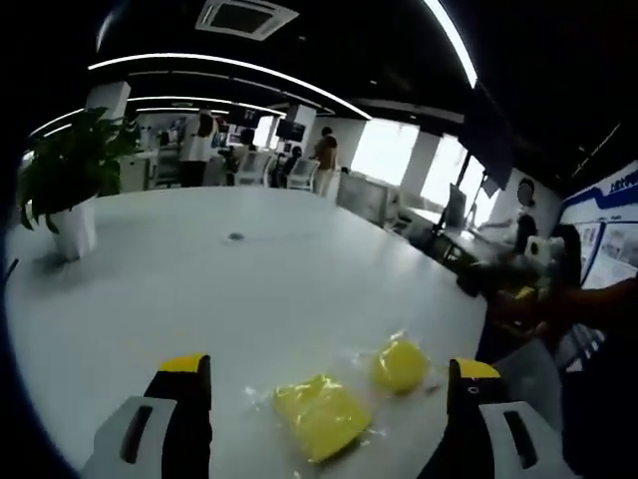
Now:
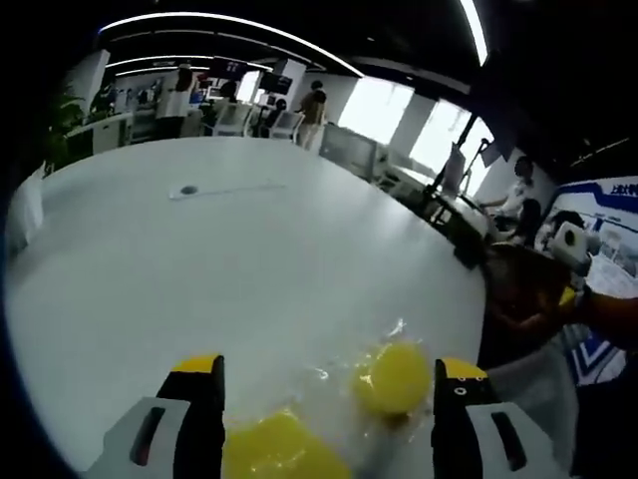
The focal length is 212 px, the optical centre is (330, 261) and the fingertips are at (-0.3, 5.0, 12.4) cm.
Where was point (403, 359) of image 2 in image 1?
[405, 350]
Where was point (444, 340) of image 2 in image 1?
[444, 347]
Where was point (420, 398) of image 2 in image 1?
[420, 381]
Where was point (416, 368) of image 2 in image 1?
[416, 358]
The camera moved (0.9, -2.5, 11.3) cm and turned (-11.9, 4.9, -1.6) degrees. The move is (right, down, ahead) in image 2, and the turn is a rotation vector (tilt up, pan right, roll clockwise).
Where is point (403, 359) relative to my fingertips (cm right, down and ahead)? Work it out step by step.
Match in image 1: (405, 350)
Lens distortion: large, but it has little effect on this depth
Without the rotation = (405, 350) rotated by (11.9, -4.9, 1.6) degrees = (380, 302)
Disparity in y = 302 − 359 = -57 px
Pixels from centre = 302 − 261 = 41 px
Depth = (focal length × move down − pixels from centre × move ahead) / disparity = (212 × (-2.5) − 41 × 11.3) / (-57) = (-530 − 463.3) / (-57) = -993.3 / (-57) = 17.4 cm
Right of the camera ≈ 6.8 cm
Down from the camera ≈ 9.2 cm
From the fingertips = (right, down, depth) − fingertips = (6.8, 9.2, 17.4) − (-0.3, 5.0, 12.4) = (7.1, 4.2, 5.0) cm
Would closing now pinch that exact spot? no
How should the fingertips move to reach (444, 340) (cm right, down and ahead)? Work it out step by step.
Match in image 1: (444, 347)
Lens distortion: too large to triangulate
Depth by eye ≈ 28.4 cm
Right of the camera ≈ 18.1 cm
Down from the camera ≈ 12.6 cm
From the fingertips = (right, down, depth) − fingertips = (18.1, 12.6, 28.4) − (-0.3, 5.0, 12.4) = (18.4, 7.6, 16.0) cm
Would closing now pinch that exact spot? no
